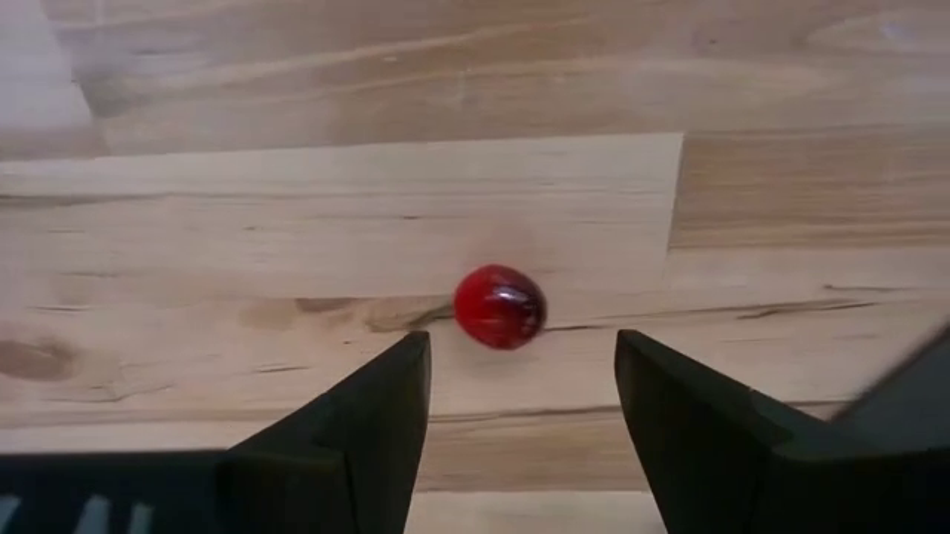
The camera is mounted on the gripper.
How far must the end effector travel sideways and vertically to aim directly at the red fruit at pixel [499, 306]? Left by 0.7 centimeters / up by 0.4 centimeters.
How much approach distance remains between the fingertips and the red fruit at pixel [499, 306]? 1.4 centimeters.
